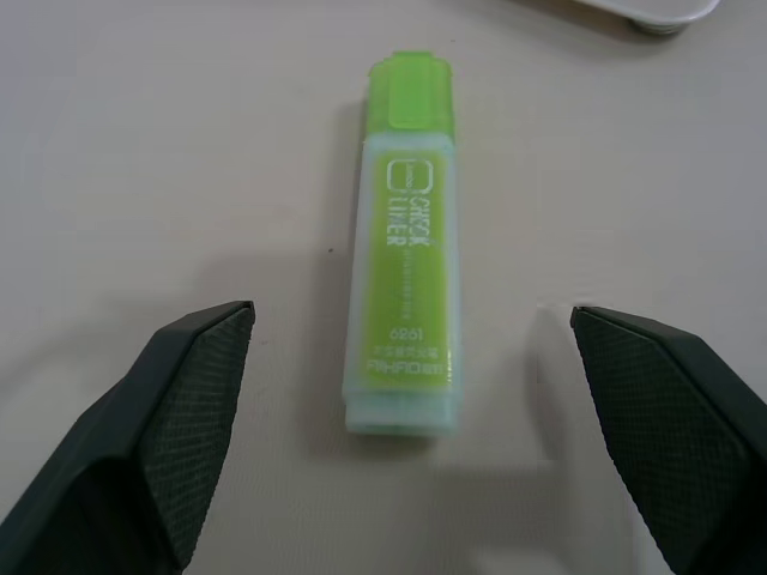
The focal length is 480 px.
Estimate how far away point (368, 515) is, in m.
0.095
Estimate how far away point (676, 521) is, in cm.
6.7
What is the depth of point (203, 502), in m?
0.074
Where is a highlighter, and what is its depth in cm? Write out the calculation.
Position in the image: (403, 247)
Opposite edges: (354, 244), (457, 244)
Apparent span = 457 - 354 = 103 px
Physical span ≈ 2.3 cm
Depth = focal length * physical span / apparent span = 480 * 2.3 / 103 = 10.7 cm
